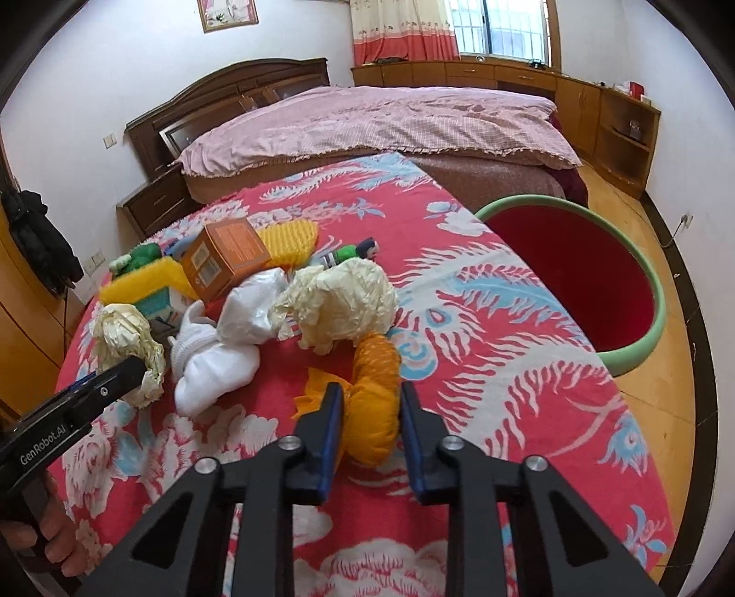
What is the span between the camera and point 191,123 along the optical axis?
1.341 metres

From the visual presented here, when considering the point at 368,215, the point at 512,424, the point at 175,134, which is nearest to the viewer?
the point at 512,424

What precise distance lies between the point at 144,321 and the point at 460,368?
0.645ft

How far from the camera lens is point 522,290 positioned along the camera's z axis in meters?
0.176

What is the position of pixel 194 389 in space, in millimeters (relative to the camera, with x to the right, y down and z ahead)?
(-93, 37, 127)

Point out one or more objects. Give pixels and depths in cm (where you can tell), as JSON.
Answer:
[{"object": "white tissue", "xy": [251, 306], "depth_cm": 15.2}, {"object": "small doll", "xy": [354, 253]}, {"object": "red bin", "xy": [643, 340]}, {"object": "orange net wrapper", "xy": [375, 400]}, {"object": "orange box", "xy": [225, 260], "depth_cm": 16.7}, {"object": "flowered cloth", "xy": [506, 322], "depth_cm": 16.2}]

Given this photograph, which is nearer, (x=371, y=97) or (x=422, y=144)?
(x=422, y=144)

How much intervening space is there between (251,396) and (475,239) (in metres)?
0.206

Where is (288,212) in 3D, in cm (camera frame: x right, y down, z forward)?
(-9.5, -12.6, 30.7)

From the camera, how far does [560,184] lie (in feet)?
1.757

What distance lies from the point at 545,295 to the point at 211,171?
153.1cm

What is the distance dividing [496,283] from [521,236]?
0.655ft

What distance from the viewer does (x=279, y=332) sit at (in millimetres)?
150

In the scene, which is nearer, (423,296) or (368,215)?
(423,296)

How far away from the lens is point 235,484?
0.063 metres

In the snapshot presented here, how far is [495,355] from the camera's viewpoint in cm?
14.9

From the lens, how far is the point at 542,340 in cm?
14.8

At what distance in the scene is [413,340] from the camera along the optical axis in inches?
6.52
